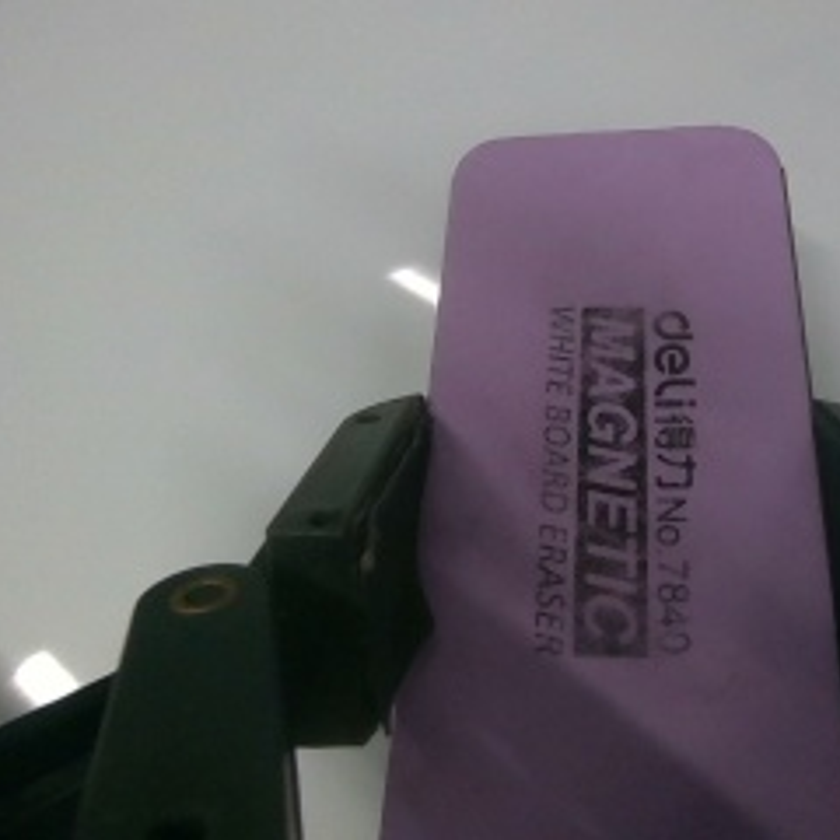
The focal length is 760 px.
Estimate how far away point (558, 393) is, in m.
0.090
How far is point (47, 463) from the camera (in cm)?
13.8
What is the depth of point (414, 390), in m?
0.137
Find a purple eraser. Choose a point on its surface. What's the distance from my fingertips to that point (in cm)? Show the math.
Where the fingertips would meet: at (598, 464), depth: about 11.2 cm
Purple eraser: at (617, 708), depth: about 7.7 cm
Ahead = object depth - fingertip depth = 7.7 - 11.2 = -3.5 cm
Right of the fingertips: about -0.1 cm
Down from the fingertips: about 2.3 cm
Straight-line distance = sqrt(ahead^2 + right^2 + down^2) = sqrt((-3.5)^2 + (-0.1)^2 + 2.3^2) = 4.2 cm
